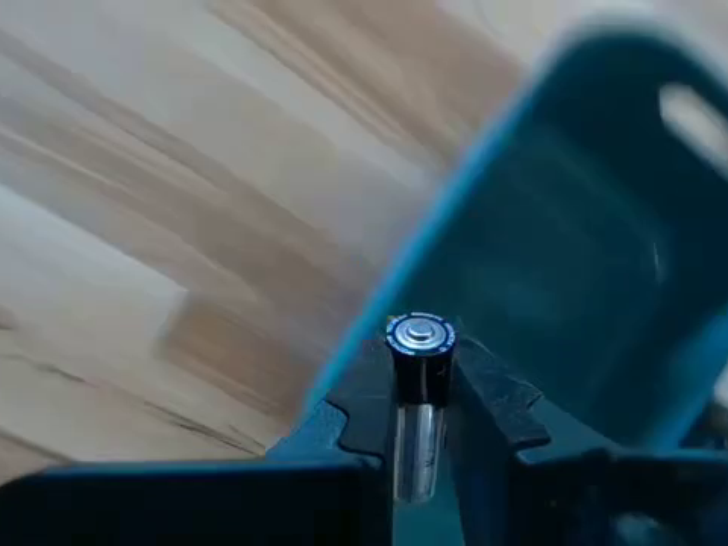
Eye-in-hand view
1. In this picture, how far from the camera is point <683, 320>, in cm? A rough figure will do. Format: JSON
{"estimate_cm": 21}
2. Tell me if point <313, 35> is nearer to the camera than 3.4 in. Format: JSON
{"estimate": false}
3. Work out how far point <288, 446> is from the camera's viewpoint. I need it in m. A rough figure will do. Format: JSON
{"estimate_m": 0.06}
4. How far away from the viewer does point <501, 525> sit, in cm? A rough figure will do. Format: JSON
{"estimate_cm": 6}
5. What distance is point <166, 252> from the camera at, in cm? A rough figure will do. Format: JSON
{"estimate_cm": 21}
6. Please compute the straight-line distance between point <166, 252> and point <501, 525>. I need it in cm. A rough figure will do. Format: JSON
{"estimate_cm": 19}
